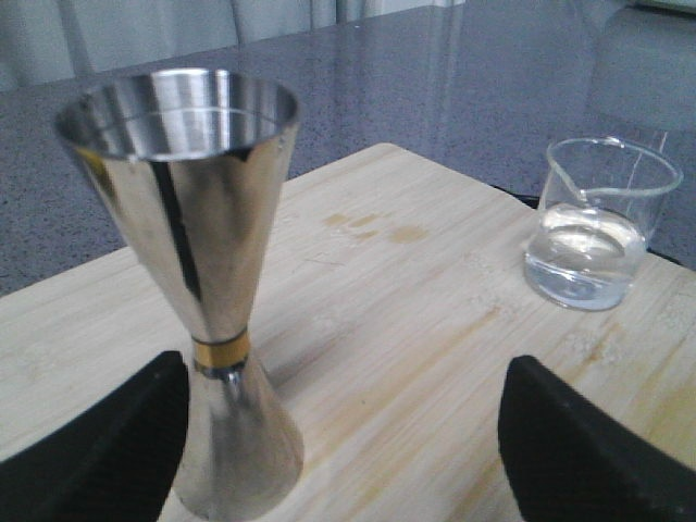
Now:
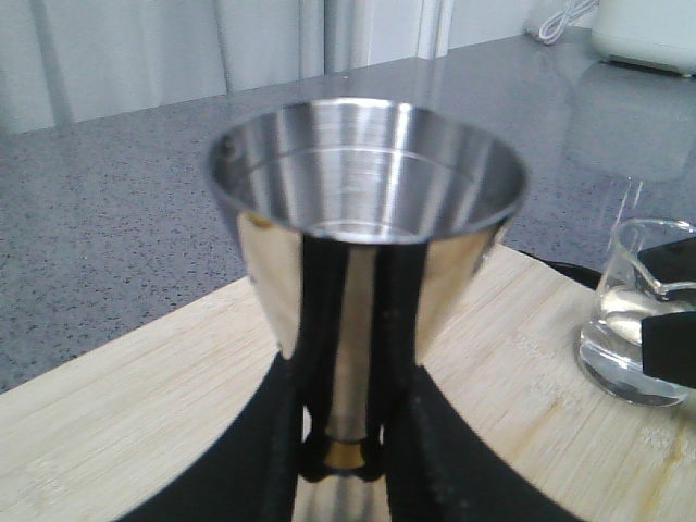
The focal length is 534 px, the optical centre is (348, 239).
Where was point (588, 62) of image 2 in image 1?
[615, 7]
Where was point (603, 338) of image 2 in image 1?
[545, 254]
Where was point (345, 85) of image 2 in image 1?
[357, 34]
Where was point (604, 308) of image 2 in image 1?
[545, 224]
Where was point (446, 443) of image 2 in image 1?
on the gripper
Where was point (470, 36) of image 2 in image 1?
out of view
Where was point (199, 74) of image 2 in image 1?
[210, 25]
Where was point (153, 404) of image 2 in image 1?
[135, 305]
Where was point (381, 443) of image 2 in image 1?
on the gripper
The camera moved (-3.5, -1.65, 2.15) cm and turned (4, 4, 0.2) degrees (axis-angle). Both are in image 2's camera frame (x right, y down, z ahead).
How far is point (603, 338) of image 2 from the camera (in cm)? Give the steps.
In image 1: (545, 254)
Lens distortion: small
With the camera's turn undone = (545, 254) rotated by (-4, -4, -0.2) degrees = (504, 290)
Parallax in x = 504 − 603 = -99 px
Pixels from centre = 504 − 348 = 156 px
Depth = (focal length × move right − pixels from centre × move ahead) / parallax = (534 × (-3.5) − 156 × 2.15) / (-99) = (-1869 − 335.4) / (-99) = -2204.4 / (-99) = 22.3 cm
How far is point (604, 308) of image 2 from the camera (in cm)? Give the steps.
In image 1: (545, 224)
Lens distortion: small
With the camera's turn undone = (545, 224) rotated by (-4, -4, -0.2) degrees = (504, 261)
Parallax in x = 504 − 604 = -100 px
Pixels from centre = 504 − 348 = 156 px
Depth = (focal length × move right − pixels from centre × move ahead) / parallax = (534 × (-3.5) − 156 × 2.15) / (-100) = (-1869 − 335.4) / (-100) = -2204.4 / (-100) = 22.0 cm
